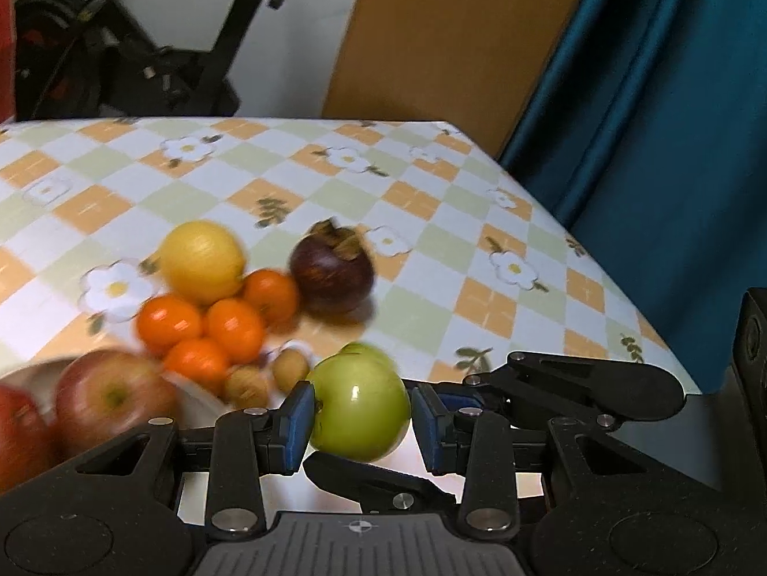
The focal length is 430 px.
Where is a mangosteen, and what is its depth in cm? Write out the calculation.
Position in the image: (332, 266)
Opposite edges: (316, 223), (347, 316)
Apparent size = sqrt((347 - 316)^2 + (316 - 223)^2) = 98 px
True size: about 6.7 cm
Distance from the camera = focal length * true size / apparent size = 430 * 6.7 / 98 = 29.4 cm
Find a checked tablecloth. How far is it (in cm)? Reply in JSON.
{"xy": [428, 200], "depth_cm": 47.1}
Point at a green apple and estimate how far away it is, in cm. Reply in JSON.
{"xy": [358, 411], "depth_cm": 14.7}
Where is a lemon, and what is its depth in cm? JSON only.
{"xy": [203, 261], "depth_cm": 24.8}
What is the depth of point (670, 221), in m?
0.438
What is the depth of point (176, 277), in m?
0.249
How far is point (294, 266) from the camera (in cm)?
28.6
